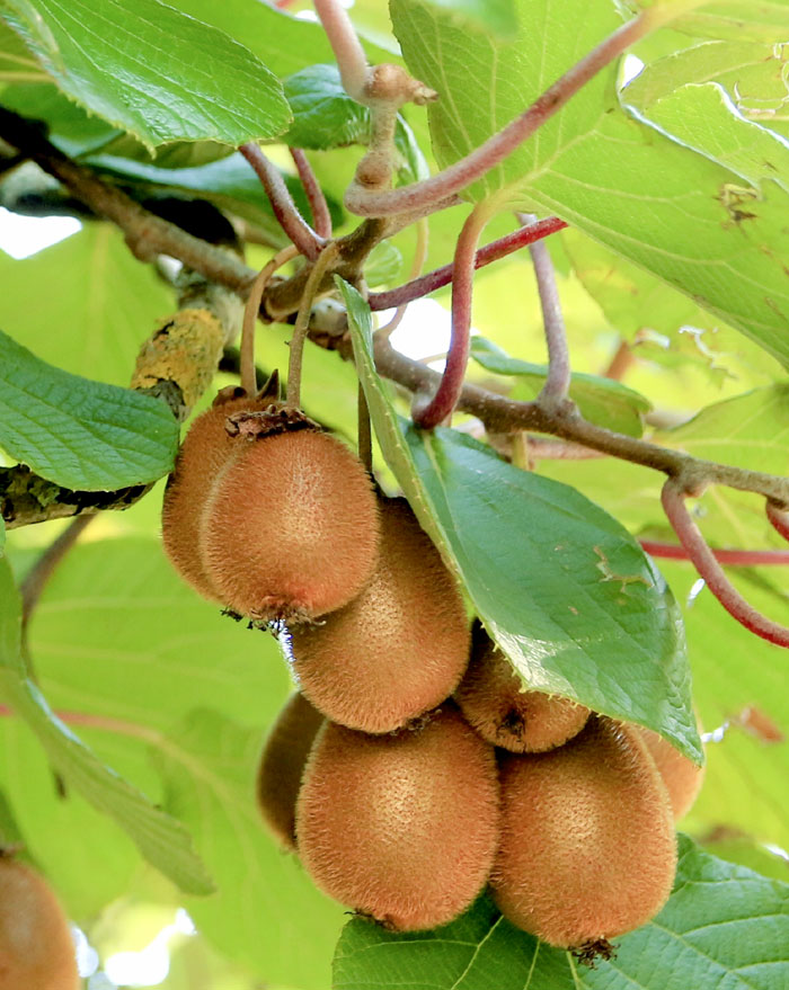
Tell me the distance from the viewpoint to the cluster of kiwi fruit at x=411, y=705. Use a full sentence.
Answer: From the lens, the cluster of kiwi fruit at x=411, y=705 is about 44.3 centimeters away.
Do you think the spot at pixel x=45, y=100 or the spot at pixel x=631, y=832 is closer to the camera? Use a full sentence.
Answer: The nearer to the camera, of the spot at pixel x=45, y=100 and the spot at pixel x=631, y=832, is the spot at pixel x=631, y=832.
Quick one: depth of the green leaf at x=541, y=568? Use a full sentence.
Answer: The camera sees the green leaf at x=541, y=568 at a depth of 47.7 centimeters.
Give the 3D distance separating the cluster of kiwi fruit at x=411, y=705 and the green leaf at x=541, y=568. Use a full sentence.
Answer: A straight line from the cluster of kiwi fruit at x=411, y=705 to the green leaf at x=541, y=568 would be 6.0 centimeters long.
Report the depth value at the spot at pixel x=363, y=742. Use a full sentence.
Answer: Measured from the camera, the spot at pixel x=363, y=742 is 46.0 centimeters away.
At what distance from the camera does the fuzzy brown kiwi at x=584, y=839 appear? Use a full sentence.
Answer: The distance from the camera to the fuzzy brown kiwi at x=584, y=839 is 45.5 centimeters.
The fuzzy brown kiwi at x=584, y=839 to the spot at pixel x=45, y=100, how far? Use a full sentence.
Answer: Taking depth into account, the fuzzy brown kiwi at x=584, y=839 and the spot at pixel x=45, y=100 are 32.8 centimeters apart.
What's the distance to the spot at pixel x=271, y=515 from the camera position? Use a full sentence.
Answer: The spot at pixel x=271, y=515 appears at a camera distance of 43.2 centimeters.
